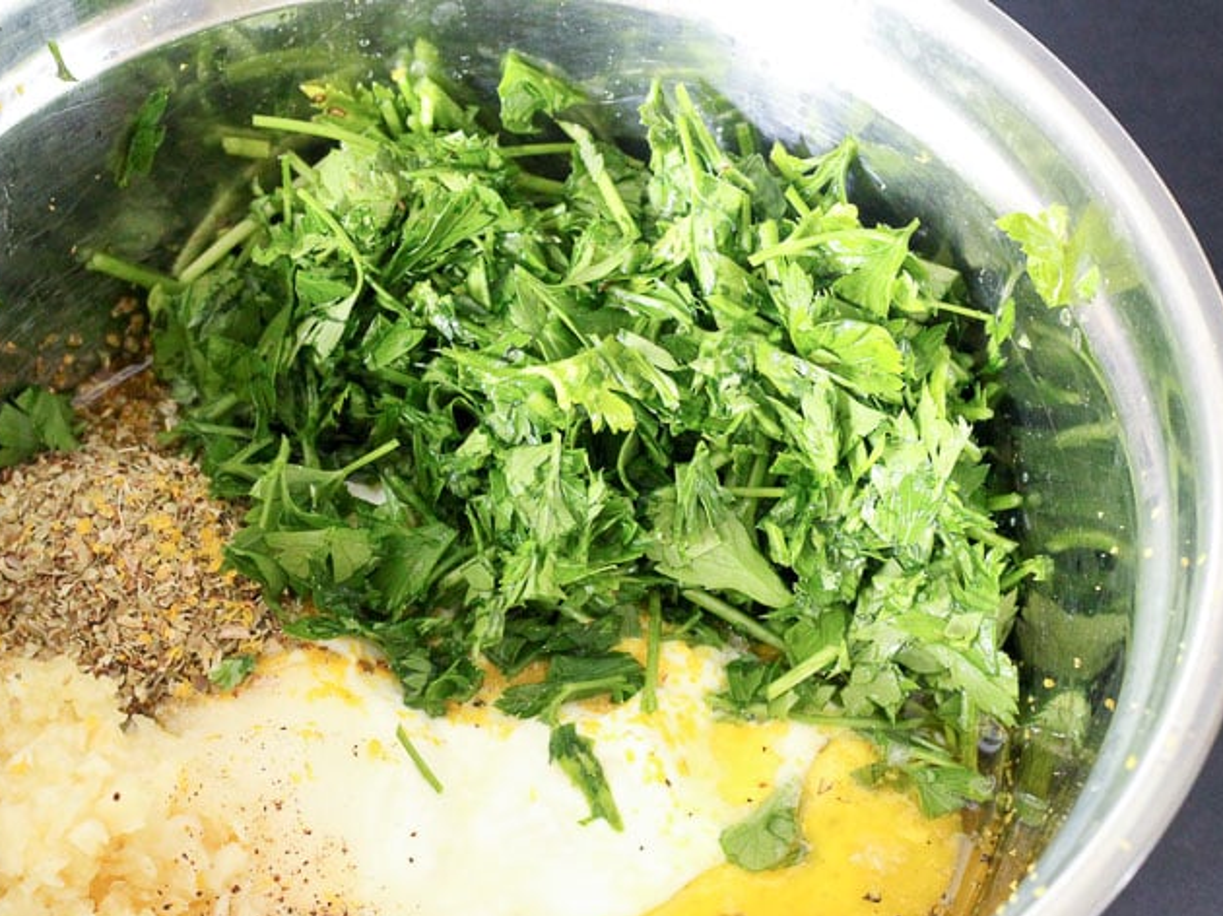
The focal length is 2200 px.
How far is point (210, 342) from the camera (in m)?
0.34
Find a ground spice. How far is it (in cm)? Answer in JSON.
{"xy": [94, 557], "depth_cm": 32.7}
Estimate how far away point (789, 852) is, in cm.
31.6
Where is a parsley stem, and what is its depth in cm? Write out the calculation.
Position in the image: (315, 130)
Edge pixels: (251, 119), (377, 142)
Size in the image = √((377 − 251)² + (142 − 119)²) = 128 px
True size ≈ 1.9 cm
Depth = focal length × true size ÷ size in the image = 2200 × 1.9 ÷ 128 = 32.7 cm
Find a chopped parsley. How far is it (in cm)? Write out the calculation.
Position in the image: (602, 416)
Edge pixels: (129, 167), (1014, 602)
Size in the image = √((1014 − 129)² + (602 − 167)²) = 986 px
True size ≈ 14.4 cm
Depth = focal length × true size ÷ size in the image = 2200 × 14.4 ÷ 986 = 32.1 cm
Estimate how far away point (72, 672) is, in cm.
31.9
